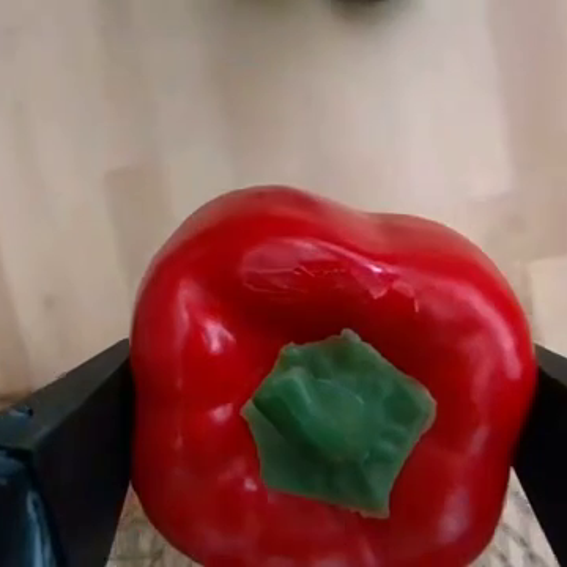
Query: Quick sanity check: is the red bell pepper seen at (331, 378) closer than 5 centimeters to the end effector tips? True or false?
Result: True.
